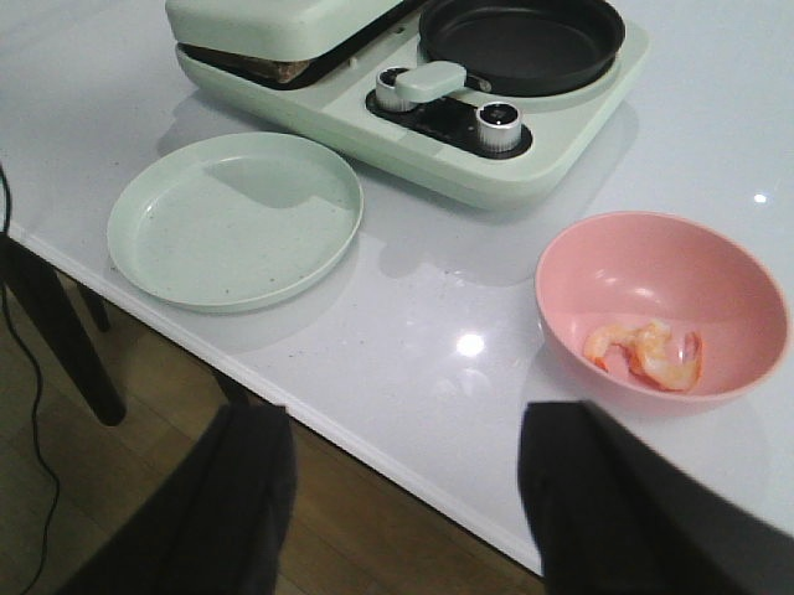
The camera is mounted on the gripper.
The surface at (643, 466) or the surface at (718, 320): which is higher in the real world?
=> surface at (643, 466)
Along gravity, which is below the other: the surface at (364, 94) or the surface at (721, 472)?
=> surface at (721, 472)
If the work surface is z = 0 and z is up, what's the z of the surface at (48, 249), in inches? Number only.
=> 0.0
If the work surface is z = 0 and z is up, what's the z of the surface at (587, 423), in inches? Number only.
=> 9.4
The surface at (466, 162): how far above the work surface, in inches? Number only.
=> 2.4
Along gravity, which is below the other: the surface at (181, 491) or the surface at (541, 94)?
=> surface at (541, 94)
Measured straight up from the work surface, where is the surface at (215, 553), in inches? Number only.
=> 10.0
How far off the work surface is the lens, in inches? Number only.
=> 12.9
